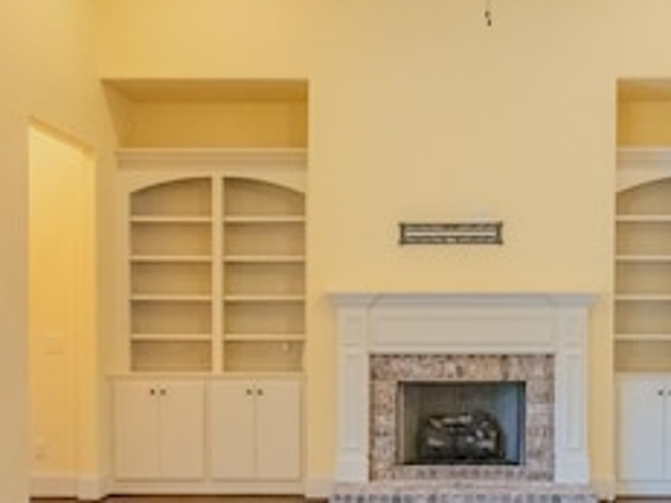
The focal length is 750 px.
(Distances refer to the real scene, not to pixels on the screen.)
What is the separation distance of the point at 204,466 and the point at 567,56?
12.7 feet

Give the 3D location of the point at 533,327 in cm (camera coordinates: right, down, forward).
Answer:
(134, 52, 506)

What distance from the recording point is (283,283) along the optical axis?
572cm

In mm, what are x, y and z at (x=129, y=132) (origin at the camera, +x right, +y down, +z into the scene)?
(-1596, -911, 5854)

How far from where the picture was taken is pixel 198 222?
5580 millimetres

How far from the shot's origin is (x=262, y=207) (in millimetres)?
5673

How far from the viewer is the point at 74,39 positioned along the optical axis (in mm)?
4929

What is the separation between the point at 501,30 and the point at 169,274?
299cm

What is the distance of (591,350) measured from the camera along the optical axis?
16.9 ft

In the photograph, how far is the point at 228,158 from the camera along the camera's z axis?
5511 millimetres

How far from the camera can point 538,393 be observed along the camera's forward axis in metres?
5.09

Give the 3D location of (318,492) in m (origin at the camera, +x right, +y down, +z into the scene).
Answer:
(-0.12, 1.70, 5.20)

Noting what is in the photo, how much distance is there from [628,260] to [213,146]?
128 inches

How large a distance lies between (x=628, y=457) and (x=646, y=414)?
0.33 metres

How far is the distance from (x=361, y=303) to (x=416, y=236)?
0.62 m

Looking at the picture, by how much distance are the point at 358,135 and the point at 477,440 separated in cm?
231

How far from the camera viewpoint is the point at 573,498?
4.80 meters

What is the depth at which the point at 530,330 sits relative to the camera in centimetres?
507
